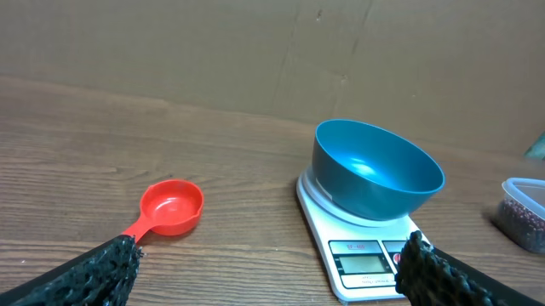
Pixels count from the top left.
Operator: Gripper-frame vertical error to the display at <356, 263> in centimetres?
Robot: 16.4 down
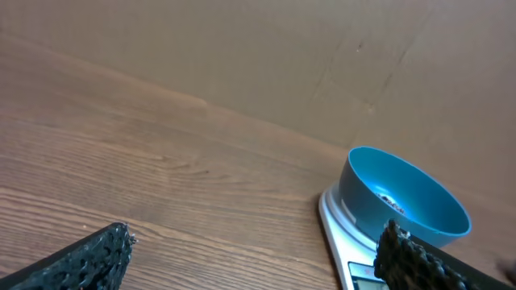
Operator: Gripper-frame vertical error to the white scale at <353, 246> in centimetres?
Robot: 18.7 down
